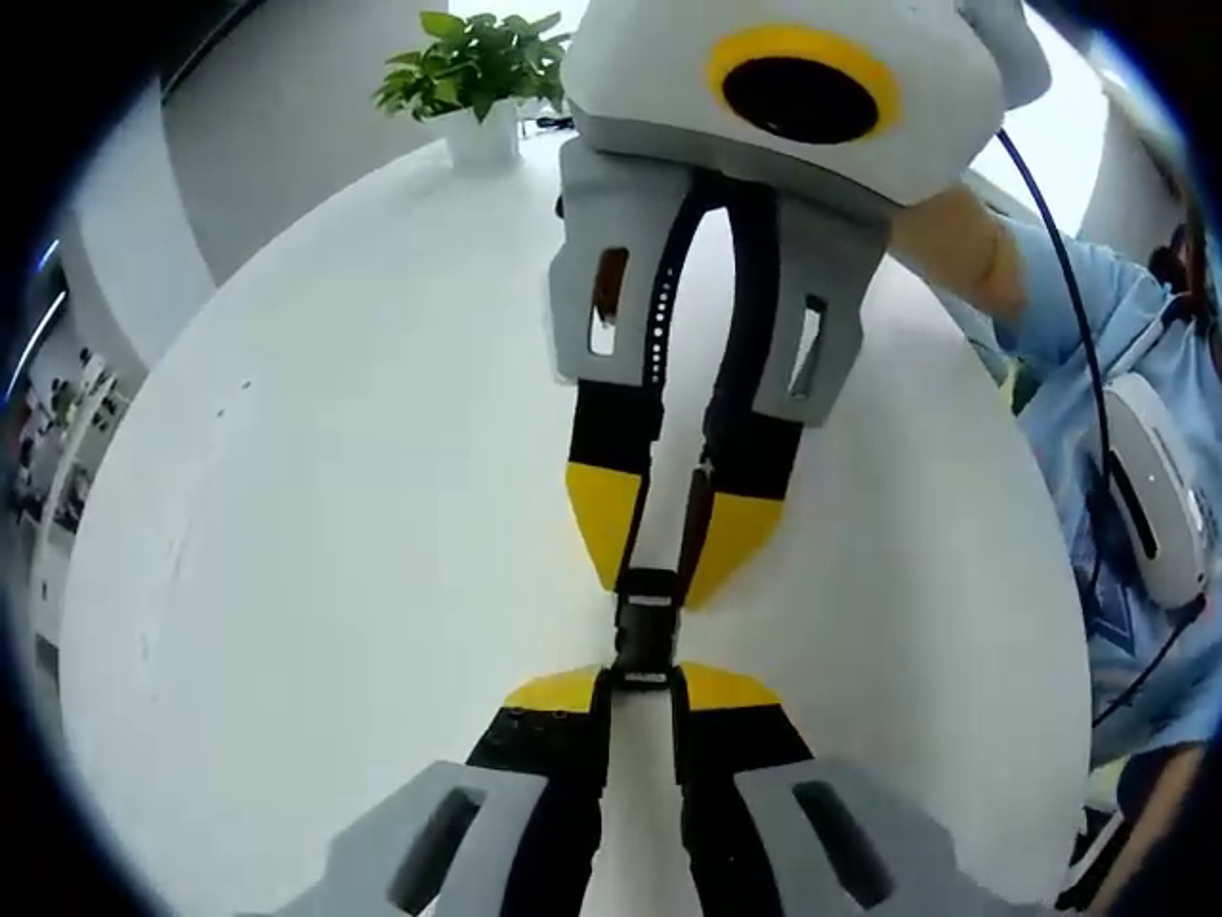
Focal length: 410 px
Let's figure out how wide the small black plastic buckle is.
[1] 0.009 metres [2] 0.020 metres [3] 0.041 metres
[2] 0.020 metres
So how far away from us is the small black plastic buckle in this picture?
[1] 0.057 metres [2] 0.084 metres [3] 0.124 metres
[3] 0.124 metres
